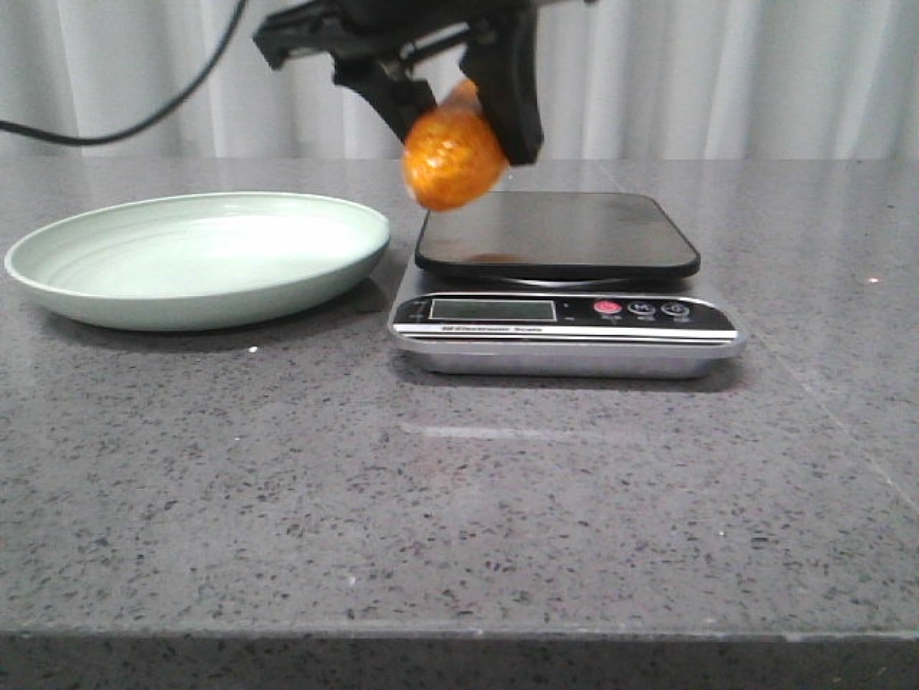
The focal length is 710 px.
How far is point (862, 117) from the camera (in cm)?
73.9
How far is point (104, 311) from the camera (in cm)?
30.5
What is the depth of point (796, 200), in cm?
83.5
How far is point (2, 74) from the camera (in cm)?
75.6
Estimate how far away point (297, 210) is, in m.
0.48
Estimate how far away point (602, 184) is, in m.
0.77
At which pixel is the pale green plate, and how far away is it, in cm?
(145, 260), 44.2 cm
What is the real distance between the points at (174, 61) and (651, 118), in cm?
54.6
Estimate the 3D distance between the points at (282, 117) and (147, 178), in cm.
17.0
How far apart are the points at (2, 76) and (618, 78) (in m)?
0.66
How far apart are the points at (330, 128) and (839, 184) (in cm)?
56.8
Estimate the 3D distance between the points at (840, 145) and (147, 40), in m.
0.75
